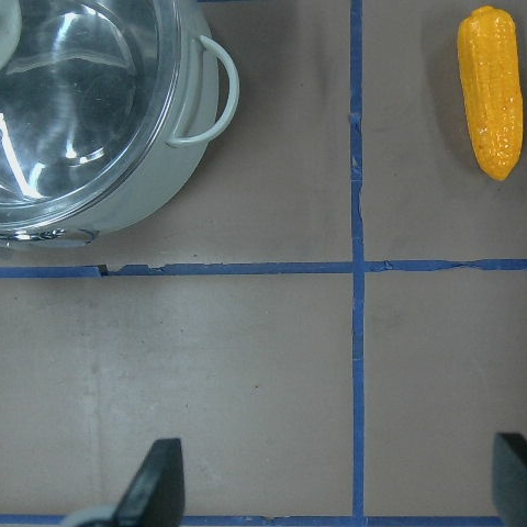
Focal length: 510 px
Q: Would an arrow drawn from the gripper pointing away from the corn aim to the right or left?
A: Left.
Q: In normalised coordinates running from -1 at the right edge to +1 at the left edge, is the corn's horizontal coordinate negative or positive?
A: Negative.
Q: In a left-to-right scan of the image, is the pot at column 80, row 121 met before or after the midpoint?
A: Before.
